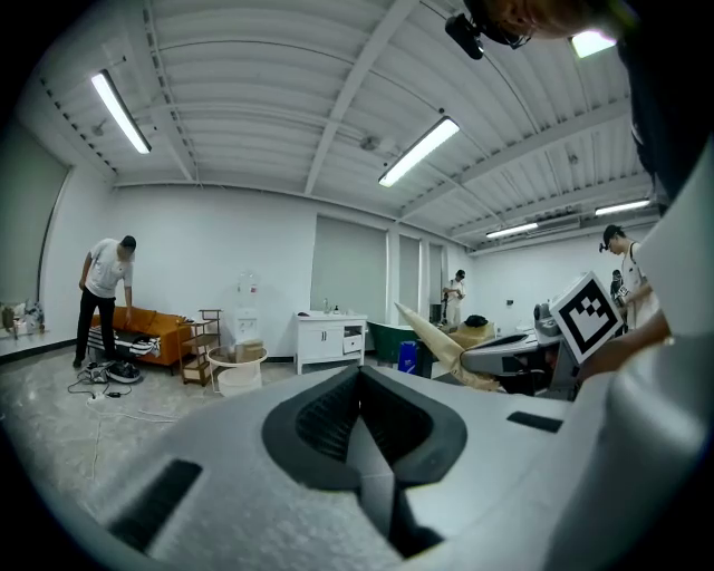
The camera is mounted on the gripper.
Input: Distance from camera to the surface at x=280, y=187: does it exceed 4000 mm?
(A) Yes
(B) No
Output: (B) No
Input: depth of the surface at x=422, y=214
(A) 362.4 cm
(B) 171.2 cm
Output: (A) 362.4 cm
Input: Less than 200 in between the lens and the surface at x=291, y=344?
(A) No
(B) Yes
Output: (B) Yes
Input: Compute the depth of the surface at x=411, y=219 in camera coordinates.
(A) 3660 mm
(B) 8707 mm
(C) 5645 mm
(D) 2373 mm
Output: (A) 3660 mm
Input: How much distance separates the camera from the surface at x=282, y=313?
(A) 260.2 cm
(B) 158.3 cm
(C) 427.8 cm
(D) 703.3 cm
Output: (A) 260.2 cm
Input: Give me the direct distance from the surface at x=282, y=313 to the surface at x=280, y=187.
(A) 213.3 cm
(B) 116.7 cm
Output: (A) 213.3 cm
